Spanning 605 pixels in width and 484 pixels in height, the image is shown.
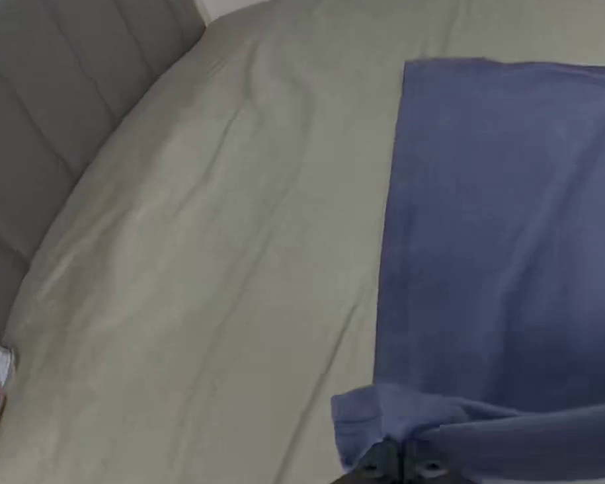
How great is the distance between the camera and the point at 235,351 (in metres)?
0.263

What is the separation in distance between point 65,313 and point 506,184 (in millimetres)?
464

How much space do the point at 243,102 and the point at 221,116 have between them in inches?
1.38

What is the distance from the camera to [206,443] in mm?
228

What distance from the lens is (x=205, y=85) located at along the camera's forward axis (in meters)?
0.605

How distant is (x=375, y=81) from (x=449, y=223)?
241 millimetres

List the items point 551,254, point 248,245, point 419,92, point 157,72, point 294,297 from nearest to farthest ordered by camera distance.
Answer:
1. point 551,254
2. point 294,297
3. point 248,245
4. point 419,92
5. point 157,72

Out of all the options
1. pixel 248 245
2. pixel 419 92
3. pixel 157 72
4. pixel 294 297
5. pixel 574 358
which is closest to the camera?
pixel 574 358

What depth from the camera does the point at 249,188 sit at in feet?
1.217

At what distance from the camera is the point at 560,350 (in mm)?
176

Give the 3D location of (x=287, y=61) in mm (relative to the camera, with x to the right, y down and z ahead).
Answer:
(-35, -276, 546)

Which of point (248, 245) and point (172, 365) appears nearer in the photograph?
point (172, 365)

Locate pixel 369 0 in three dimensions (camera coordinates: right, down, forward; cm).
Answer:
(10.4, -48.9, 65.7)

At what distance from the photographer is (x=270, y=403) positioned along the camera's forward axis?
0.229 meters

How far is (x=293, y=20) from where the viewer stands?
69.3 cm

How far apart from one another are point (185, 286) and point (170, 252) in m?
0.053

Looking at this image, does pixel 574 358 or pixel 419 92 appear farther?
pixel 419 92

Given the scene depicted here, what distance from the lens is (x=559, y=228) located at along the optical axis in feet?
0.735

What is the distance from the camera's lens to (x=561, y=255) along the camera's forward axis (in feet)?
0.693

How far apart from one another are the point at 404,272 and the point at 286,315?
8.9 centimetres

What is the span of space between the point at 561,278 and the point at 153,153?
1.679ft

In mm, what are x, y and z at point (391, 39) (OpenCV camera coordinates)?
(112, -300, 496)

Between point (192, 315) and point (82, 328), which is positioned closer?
point (192, 315)
